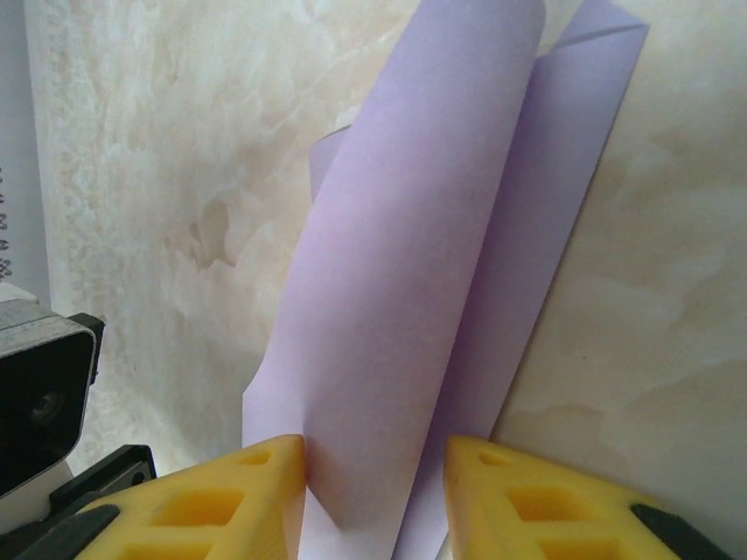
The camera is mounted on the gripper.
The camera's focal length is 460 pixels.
finger alignment to the lilac paper at 348,378: 5 mm left / 18 mm up
distance camera to the lilac paper at 348,378: 88 mm
